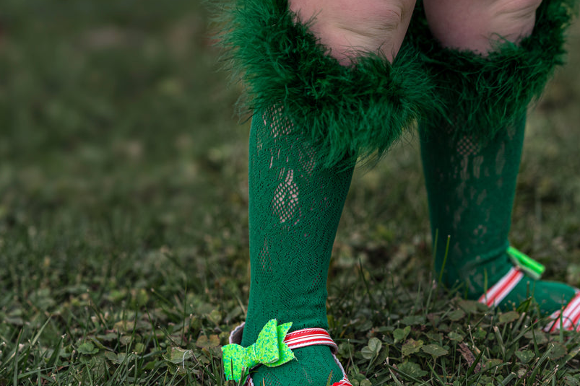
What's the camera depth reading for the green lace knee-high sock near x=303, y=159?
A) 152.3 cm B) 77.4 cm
B

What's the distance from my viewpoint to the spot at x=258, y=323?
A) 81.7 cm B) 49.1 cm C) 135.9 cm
A

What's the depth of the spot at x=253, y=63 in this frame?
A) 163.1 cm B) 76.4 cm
B

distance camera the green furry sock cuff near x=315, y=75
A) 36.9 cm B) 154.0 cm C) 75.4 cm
C

